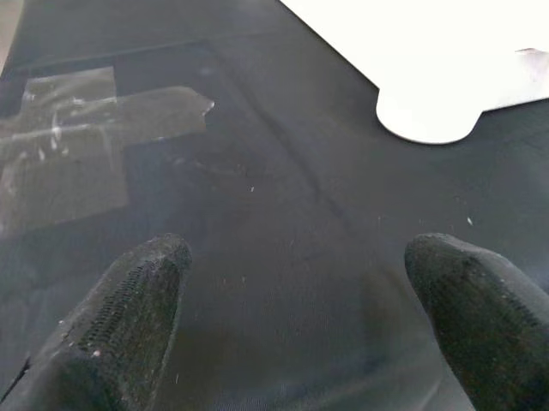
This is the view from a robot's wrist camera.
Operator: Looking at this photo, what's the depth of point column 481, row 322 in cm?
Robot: 6.9
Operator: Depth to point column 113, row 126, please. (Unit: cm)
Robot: 20.3
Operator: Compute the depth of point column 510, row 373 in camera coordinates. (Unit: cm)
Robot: 6.3
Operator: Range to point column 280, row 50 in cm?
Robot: 26.8
